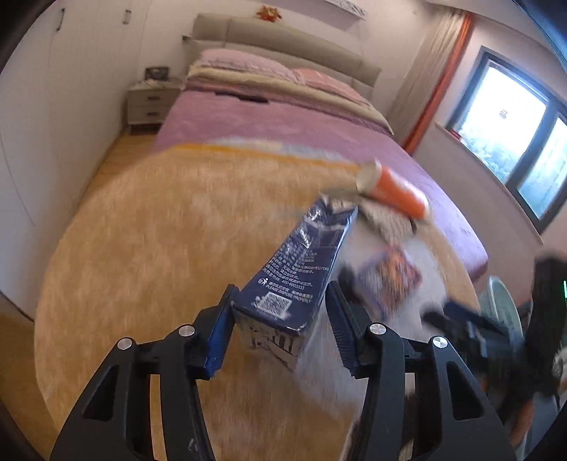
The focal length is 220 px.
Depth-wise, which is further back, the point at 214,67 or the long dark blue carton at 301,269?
the point at 214,67
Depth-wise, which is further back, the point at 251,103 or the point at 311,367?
the point at 251,103
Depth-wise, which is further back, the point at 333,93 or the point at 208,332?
the point at 333,93
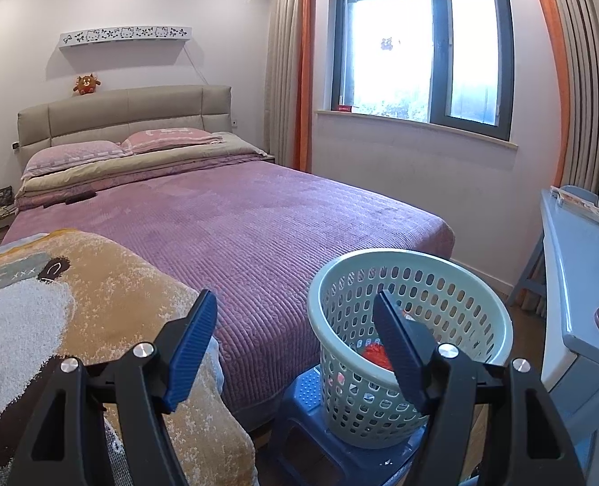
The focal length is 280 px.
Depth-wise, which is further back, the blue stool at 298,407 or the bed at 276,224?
the bed
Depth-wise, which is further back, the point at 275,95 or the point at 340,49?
the point at 275,95
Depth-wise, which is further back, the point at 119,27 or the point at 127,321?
the point at 119,27
